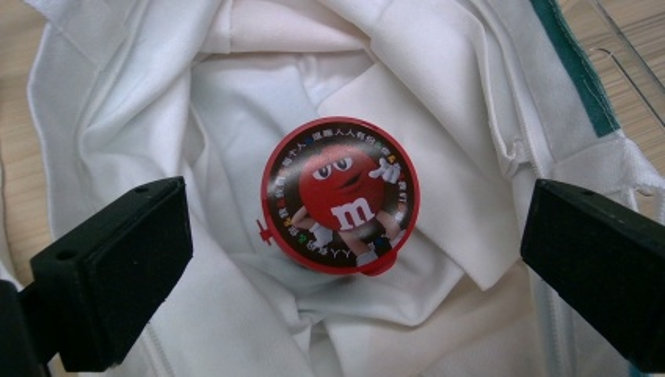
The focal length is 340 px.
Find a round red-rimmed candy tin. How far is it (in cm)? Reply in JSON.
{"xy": [341, 195], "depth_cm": 13.4}
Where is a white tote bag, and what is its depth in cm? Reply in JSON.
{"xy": [176, 84], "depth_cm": 17.9}
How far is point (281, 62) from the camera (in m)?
0.231
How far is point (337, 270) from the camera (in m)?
0.131
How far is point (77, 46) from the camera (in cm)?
14.4
